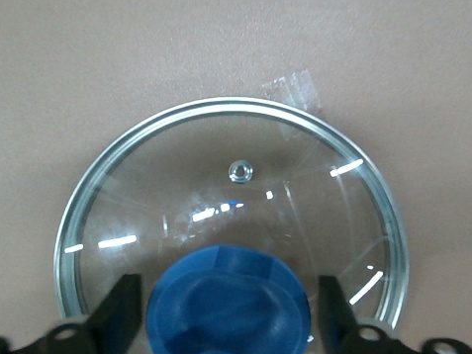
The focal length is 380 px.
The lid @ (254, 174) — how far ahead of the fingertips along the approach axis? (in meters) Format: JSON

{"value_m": 0.025}

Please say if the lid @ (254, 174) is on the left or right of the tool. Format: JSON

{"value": "right"}

